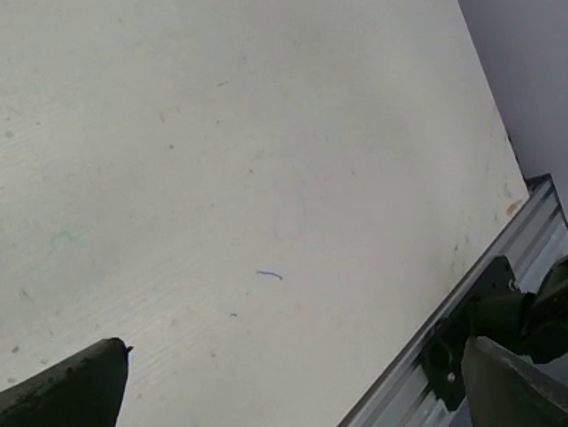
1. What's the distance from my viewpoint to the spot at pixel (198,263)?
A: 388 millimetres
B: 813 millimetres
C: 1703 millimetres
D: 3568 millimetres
A
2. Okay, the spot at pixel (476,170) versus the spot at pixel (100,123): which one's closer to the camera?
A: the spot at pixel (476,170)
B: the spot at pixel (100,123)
B
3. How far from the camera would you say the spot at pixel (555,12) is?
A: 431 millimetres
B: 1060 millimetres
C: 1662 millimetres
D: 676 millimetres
D
